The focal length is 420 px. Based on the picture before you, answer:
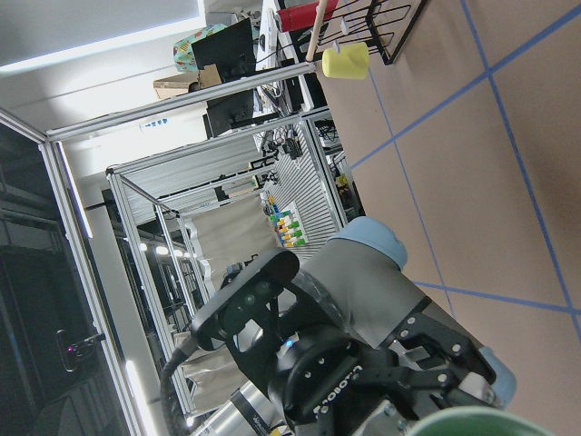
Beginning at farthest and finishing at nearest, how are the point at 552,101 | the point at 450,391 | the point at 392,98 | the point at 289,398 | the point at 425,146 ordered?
the point at 392,98 → the point at 425,146 → the point at 552,101 → the point at 289,398 → the point at 450,391

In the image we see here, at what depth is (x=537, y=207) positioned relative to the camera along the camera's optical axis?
65.5cm

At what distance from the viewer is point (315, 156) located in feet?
6.786

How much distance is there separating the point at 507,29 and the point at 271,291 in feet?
1.803

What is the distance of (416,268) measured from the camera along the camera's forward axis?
1.190 m

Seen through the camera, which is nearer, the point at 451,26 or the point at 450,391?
the point at 450,391

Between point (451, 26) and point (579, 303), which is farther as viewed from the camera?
point (451, 26)

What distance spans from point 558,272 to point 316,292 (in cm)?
46.8

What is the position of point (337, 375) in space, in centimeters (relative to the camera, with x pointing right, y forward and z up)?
(3.1, 27.7, -10.5)

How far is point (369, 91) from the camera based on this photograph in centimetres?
110.9

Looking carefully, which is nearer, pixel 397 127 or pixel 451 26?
pixel 451 26

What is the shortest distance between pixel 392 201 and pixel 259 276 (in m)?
0.967

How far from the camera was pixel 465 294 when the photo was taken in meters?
0.969

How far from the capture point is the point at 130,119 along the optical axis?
139.2 centimetres

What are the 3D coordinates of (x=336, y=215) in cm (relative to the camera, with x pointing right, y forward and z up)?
(22.5, 206.0, 0.4)

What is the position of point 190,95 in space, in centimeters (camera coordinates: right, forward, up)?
(-33.8, 141.0, 40.6)

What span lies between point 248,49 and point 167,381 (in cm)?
218.1

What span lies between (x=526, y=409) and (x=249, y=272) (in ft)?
2.802

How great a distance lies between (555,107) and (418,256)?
64.1 cm

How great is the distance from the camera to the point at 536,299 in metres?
0.730

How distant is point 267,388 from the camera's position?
31.6 centimetres

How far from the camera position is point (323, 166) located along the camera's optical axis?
6.769 ft

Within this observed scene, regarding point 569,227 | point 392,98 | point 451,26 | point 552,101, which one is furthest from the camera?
point 392,98
